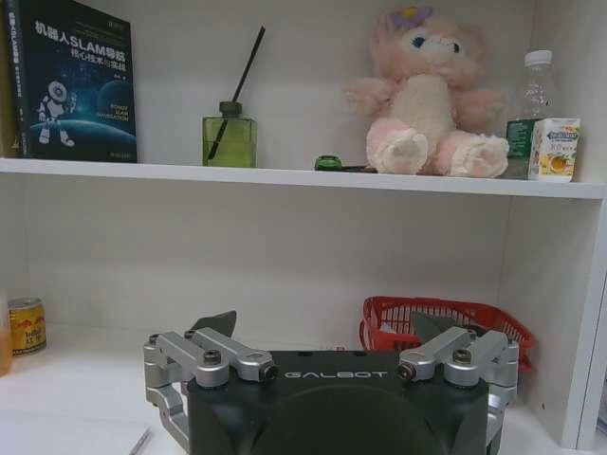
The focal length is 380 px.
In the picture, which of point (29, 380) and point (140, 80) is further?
point (140, 80)

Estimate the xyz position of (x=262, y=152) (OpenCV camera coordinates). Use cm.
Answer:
(-8.0, -14.7, 67.5)

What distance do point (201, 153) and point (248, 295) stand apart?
0.923 feet

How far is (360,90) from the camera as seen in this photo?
0.54 metres

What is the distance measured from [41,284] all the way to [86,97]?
16.25 inches

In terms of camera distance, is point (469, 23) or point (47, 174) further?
point (47, 174)

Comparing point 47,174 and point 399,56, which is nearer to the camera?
point 399,56

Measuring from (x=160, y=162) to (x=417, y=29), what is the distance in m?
0.49

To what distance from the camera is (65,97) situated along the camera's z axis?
56.6cm

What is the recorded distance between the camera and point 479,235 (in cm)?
66.3

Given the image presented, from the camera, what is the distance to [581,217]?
45.7 centimetres

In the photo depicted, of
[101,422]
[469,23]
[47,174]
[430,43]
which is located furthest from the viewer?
[47,174]

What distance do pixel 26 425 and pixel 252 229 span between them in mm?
421

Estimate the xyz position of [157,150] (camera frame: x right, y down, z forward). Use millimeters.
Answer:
(-275, -154, 689)

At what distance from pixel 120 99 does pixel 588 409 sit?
83.4cm

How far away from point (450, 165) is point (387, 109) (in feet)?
0.43

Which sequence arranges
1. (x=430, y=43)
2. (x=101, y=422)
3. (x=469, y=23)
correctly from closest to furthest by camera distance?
(x=101, y=422) < (x=430, y=43) < (x=469, y=23)

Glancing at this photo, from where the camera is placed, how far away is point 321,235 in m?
0.69

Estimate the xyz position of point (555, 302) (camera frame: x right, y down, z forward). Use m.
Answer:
(0.337, 0.094, 0.502)

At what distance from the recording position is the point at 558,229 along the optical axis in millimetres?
504

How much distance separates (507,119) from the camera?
1.766ft

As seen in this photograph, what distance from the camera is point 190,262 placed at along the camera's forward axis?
2.371ft

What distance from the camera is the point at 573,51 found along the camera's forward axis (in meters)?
0.49
